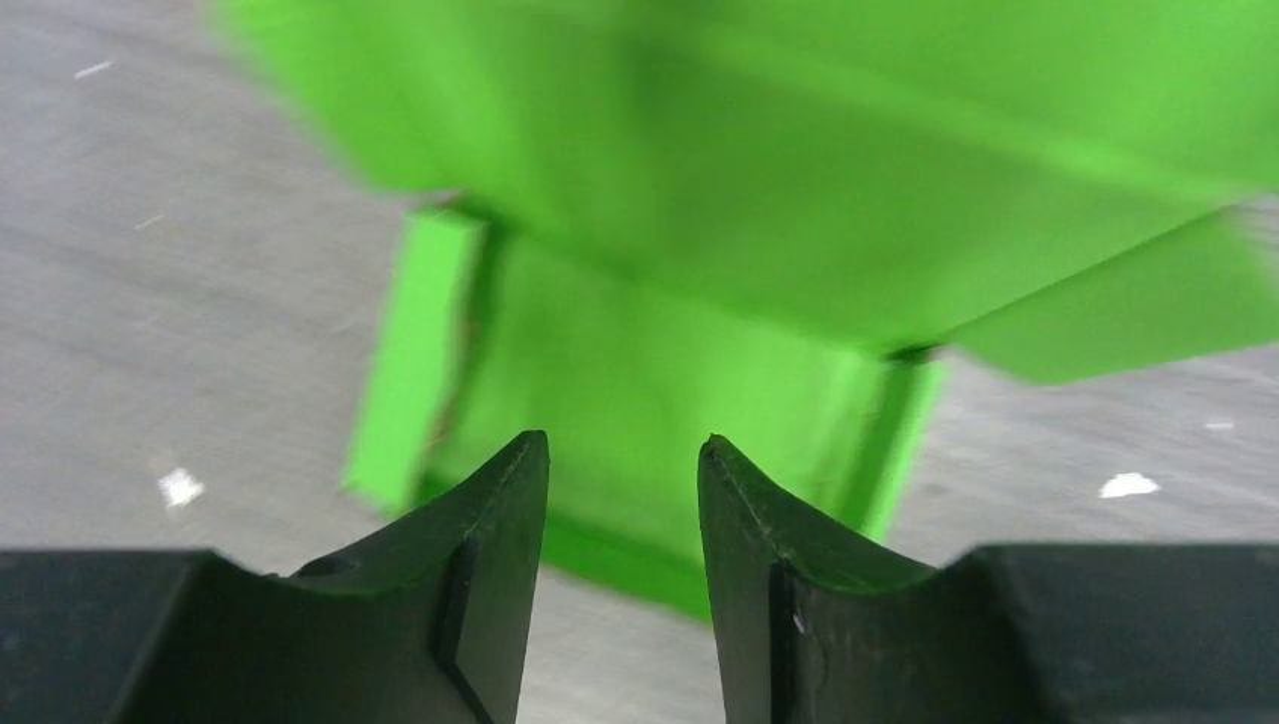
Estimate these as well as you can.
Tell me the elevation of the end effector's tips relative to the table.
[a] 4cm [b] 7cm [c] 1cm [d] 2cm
a
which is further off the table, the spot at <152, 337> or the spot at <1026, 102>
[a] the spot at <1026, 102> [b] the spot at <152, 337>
a
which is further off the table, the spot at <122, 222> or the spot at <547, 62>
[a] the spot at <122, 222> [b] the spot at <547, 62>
b
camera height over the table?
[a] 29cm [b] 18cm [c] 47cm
b
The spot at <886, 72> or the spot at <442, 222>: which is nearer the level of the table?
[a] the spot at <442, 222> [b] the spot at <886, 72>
a
